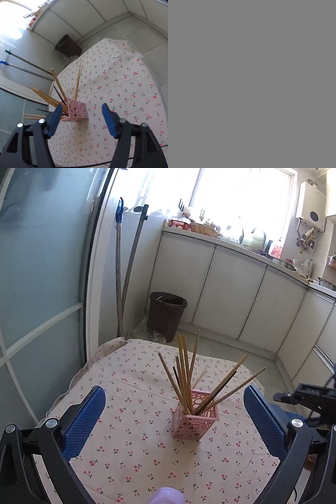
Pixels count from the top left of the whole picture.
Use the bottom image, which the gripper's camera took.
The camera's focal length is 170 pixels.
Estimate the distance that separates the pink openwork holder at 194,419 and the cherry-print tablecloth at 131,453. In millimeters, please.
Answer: 149
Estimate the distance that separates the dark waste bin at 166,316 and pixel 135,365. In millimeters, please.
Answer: 589
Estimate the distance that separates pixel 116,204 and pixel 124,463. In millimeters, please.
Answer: 607
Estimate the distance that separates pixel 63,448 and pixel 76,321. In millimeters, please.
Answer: 415
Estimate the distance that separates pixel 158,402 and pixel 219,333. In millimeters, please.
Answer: 1036
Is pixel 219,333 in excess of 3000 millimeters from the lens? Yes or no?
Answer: No.
